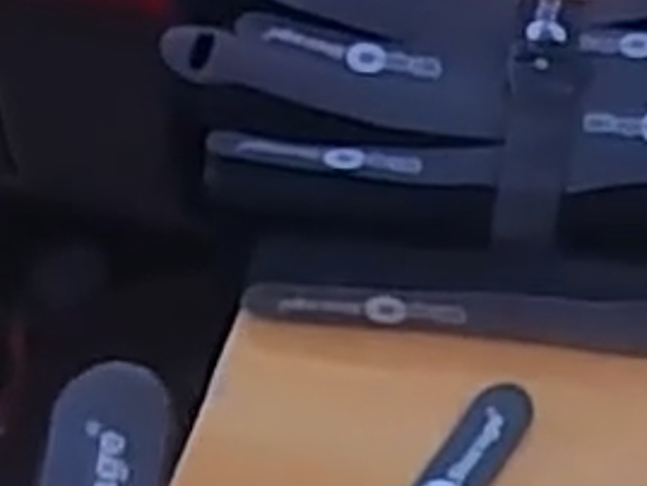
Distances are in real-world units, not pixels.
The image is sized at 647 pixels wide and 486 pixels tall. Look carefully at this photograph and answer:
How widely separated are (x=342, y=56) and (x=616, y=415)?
156mm

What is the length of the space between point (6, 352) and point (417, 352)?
675 mm

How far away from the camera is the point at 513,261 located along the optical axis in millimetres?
485

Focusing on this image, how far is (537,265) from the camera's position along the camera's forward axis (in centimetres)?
48.4

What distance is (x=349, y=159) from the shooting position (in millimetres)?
506

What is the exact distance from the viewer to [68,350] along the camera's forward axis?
3.706ft

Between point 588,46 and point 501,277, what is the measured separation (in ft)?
0.318

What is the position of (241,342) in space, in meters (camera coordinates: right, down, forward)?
(-0.025, 0.031, 0.493)

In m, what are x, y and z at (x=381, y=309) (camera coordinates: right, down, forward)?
(0.018, 0.021, 0.488)

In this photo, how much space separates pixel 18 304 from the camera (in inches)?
44.11

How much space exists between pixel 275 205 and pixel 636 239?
0.374 ft

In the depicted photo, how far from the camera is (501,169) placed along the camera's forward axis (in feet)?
1.610

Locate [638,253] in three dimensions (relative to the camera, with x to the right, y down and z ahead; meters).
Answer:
(0.097, 0.003, 0.478)

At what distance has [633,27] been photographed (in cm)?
53.7

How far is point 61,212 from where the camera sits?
1189mm

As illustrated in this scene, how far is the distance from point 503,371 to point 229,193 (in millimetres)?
104

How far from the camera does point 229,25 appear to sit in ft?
1.744
